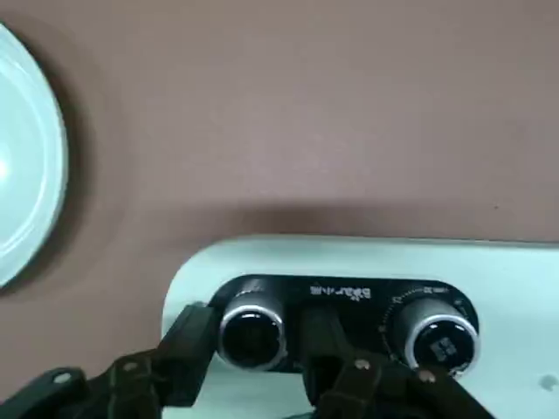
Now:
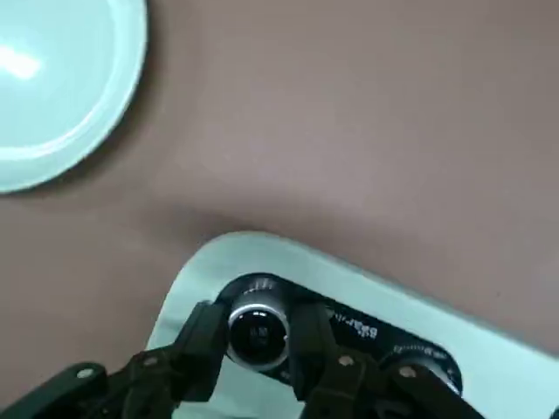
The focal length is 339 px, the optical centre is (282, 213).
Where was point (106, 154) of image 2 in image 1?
[70, 223]
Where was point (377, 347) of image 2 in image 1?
[376, 308]
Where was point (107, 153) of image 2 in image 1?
[71, 222]
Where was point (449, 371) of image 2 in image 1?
[456, 302]
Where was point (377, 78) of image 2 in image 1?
[287, 50]
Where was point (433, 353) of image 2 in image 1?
[434, 290]
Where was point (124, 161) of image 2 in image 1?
[89, 224]
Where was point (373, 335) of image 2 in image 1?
[367, 295]
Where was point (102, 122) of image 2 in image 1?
[52, 196]
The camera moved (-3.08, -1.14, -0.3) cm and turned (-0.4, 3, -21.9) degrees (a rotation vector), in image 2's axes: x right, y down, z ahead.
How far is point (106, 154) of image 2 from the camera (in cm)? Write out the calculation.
Same point in image 1: (70, 223)
Lens distortion: small
Corrected for the turn = (70, 223) rotated by (0.4, -3, 21.9) degrees = (57, 135)
Shift in x = 57 - 106 = -49 px
Pixels from centre = 57 - 282 = -225 px
Depth = (focal length * move right - pixels from centre * move ahead) / shift = (339 * (-3.08) - (-225) * (-0.3)) / (-49) = (-1044.12 - 67.5) / (-49) = -1111.62 / (-49) = 22.7 cm
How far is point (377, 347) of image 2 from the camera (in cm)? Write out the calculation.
Same point in image 1: (376, 308)
Lens distortion: small
Corrected for the turn = (376, 308) rotated by (0.4, -3, 21.9) degrees = (316, 329)
Shift in x = 316 - 377 = -61 px
Pixels from centre = 316 - 282 = 34 px
Depth = (focal length * move right - pixels from centre * move ahead) / shift = (339 * (-3.08) - 34 * (-0.3)) / (-61) = (-1044.12 - (-10.2)) / (-61) = -1033.92 / (-61) = 16.9 cm
